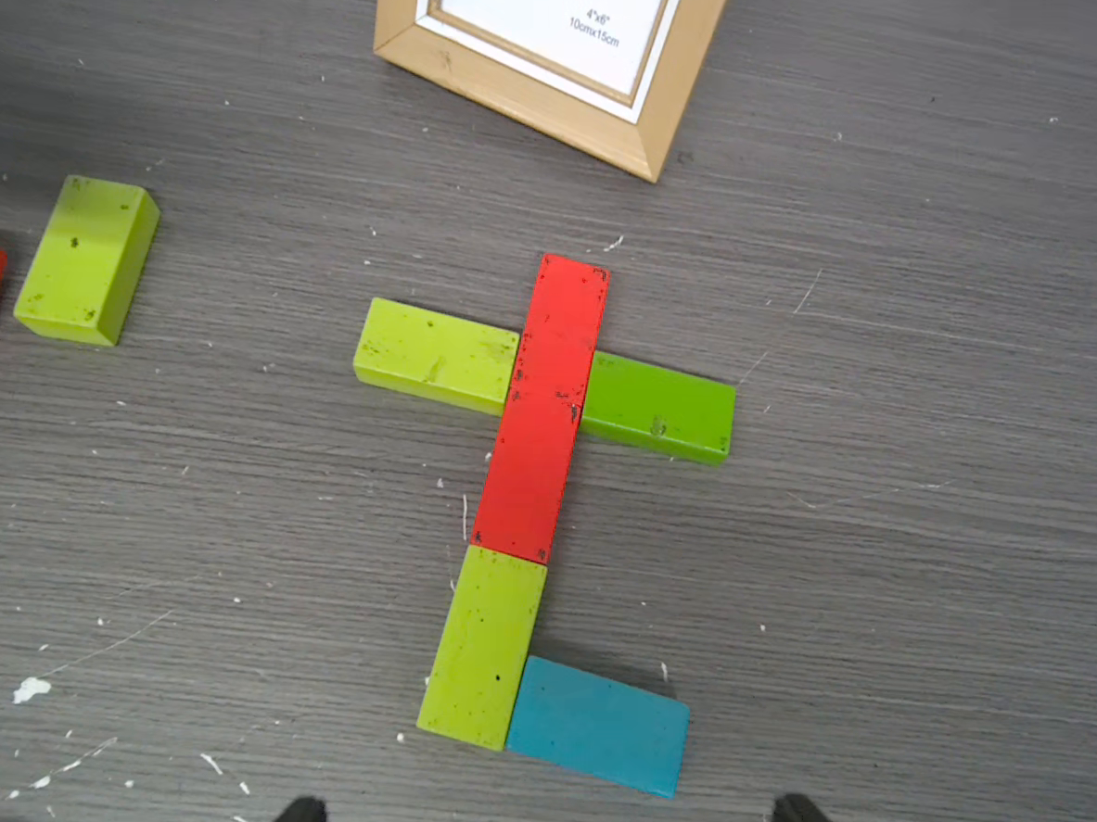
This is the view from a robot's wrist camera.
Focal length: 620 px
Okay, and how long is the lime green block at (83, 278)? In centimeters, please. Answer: My estimate is 6.2 cm.
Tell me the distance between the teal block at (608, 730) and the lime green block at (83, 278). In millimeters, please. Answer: Straight line: 246 mm.
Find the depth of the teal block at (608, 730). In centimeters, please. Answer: Around 20.6 cm.
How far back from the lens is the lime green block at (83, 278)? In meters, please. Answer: About 0.234 m from the camera.
